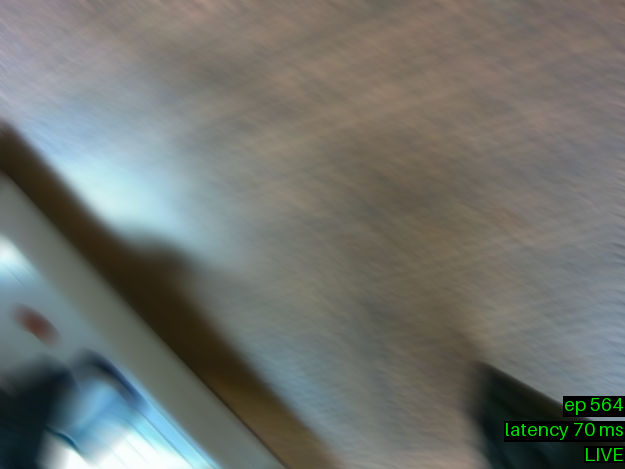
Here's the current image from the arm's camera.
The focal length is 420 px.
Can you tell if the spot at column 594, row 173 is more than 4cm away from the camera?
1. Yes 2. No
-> 1.
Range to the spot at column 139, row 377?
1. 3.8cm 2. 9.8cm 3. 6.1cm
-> 2.
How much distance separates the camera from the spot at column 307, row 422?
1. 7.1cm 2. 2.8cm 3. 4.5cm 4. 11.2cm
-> 4.
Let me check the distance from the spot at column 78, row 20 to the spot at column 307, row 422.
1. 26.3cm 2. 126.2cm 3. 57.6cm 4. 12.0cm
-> 4.
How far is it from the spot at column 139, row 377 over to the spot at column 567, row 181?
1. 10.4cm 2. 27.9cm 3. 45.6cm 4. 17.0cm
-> 1.
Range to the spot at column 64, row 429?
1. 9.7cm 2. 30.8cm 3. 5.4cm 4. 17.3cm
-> 1.
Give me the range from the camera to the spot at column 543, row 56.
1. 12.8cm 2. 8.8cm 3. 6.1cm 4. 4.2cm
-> 2.
